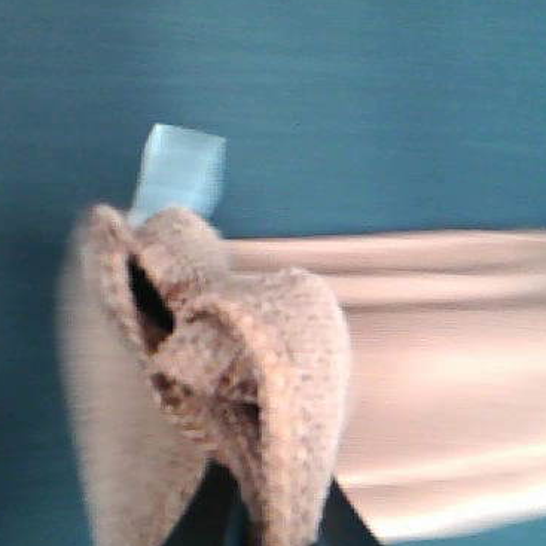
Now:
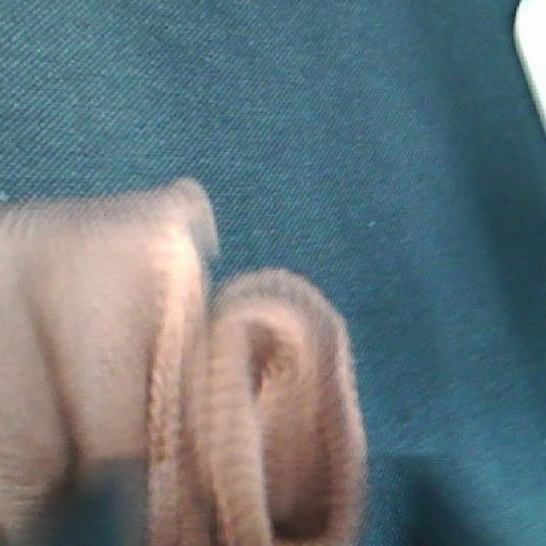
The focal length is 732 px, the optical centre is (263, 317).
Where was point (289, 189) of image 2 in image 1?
out of view
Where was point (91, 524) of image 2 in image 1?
moved
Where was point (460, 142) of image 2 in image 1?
out of view
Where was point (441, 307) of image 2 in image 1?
out of view
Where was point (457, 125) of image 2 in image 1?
out of view
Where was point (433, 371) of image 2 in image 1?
out of view
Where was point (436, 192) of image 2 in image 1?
out of view
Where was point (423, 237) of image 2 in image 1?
out of view
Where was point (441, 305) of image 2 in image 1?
out of view
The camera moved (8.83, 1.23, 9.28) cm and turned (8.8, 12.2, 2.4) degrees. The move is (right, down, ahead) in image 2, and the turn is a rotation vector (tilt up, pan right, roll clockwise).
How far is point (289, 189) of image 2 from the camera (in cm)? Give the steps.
Match in image 1: out of view, so can't triangulate
Depth by eye ≈ 27.8 cm
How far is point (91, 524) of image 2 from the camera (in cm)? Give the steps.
Match in image 1: it moved, so can't triangulate
Depth by eye ≈ 10.8 cm
